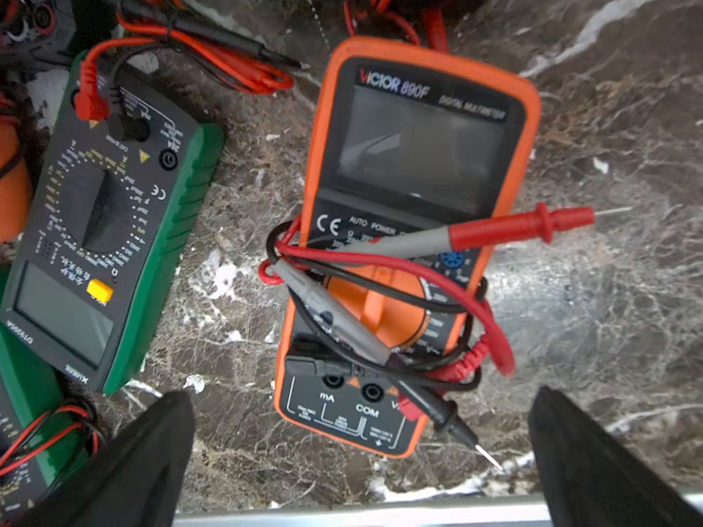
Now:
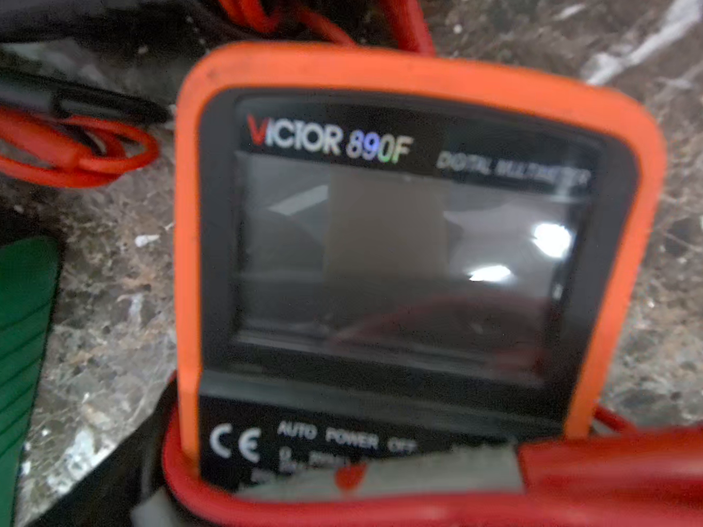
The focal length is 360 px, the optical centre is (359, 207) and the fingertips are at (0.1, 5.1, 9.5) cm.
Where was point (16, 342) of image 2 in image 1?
[201, 180]
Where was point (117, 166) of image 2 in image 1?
[276, 85]
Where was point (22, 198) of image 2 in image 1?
[209, 106]
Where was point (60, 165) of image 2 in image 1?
[255, 79]
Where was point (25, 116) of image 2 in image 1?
[241, 56]
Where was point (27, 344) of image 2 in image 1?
[203, 185]
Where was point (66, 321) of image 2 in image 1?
[219, 180]
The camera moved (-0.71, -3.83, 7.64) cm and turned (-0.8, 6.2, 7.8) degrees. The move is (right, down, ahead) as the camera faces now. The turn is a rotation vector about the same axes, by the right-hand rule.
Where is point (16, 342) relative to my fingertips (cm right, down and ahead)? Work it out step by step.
In image 1: (201, 180)
Lens distortion: small, but non-square pixels can throw off triangulation
Depth ≈ 10.2 cm
Right of the camera ≈ -9.8 cm
Down from the camera ≈ 3.6 cm
From the fingertips = (right, down, depth) − fingertips = (-9.8, 3.6, 10.2) − (0.1, 5.1, 9.5) = (-9.9, -1.5, 0.7) cm
Between the fingers? no
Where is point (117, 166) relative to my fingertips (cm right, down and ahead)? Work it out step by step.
In image 1: (276, 85)
Lens distortion: small
With the camera's turn undone = (276, 85) rotated by (0.8, -6.2, -7.8) degrees = (216, 91)
Shift in x = 216 − 117 = 99 px
Pixels from centre = 216 − 359 = -143 px
Depth = (focal length × move right − pixels from centre × move ahead) / shift = (360 × (-0.71) − (-143) × 7.64) / 99 = (-255.6 − (-1092.52)) / 99 = 836.92 / 99 = 8.5 cm
Right of the camera = (x − centre x) × depth / focal length = (117 − 359) × 8.5 / 360 = -5.7 cm
Down from the camera = (y − centre y) × depth / focal length = (166 − 207) × 8.5 / 360 = -1.0 cm
From the fingertips = (right, down, depth) − fingertips = (-5.7, -1.0, 8.5) − (0.1, 5.1, 9.5) = (-5.8, -6.1, -1.0) cm
Between the fingers? no
